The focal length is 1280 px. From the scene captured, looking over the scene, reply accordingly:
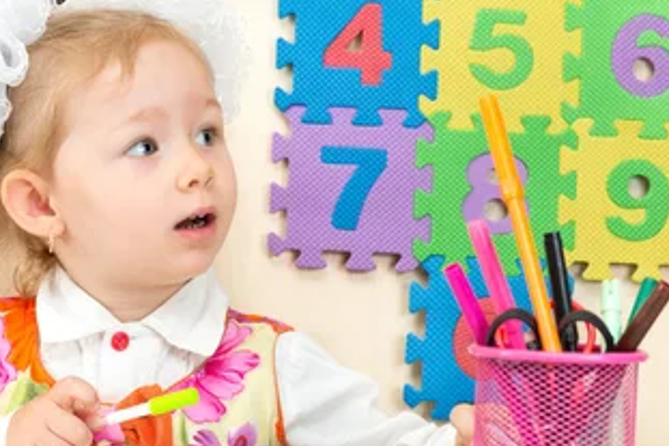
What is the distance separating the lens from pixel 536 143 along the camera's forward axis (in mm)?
1208

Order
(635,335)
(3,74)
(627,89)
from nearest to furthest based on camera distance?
(635,335) < (3,74) < (627,89)

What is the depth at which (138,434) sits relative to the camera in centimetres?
107

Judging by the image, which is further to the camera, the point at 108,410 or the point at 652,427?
the point at 652,427

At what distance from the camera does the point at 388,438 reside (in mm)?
1098

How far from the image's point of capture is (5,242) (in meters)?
1.20

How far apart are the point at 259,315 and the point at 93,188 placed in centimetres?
23

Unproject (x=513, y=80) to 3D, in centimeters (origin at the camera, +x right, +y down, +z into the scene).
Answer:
(17, -13, 121)

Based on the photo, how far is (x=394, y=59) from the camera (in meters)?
1.20

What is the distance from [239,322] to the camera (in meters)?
1.14

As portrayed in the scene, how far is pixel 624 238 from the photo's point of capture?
47.7 inches

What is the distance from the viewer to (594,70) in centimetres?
122

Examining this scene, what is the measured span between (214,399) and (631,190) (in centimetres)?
45

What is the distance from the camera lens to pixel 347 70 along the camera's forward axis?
1.20m

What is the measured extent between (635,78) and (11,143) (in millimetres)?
584

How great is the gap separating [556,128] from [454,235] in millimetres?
141

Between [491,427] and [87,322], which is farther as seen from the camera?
[87,322]

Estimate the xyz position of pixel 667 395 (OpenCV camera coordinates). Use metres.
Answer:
(0.32, 0.16, 1.24)

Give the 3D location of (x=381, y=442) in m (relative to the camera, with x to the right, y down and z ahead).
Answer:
(0.04, 0.19, 1.10)

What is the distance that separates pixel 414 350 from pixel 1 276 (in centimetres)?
40

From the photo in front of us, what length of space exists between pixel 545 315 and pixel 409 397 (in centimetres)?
43

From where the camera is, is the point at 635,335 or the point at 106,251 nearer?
the point at 635,335

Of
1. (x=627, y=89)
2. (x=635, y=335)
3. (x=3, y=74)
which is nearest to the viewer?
(x=635, y=335)
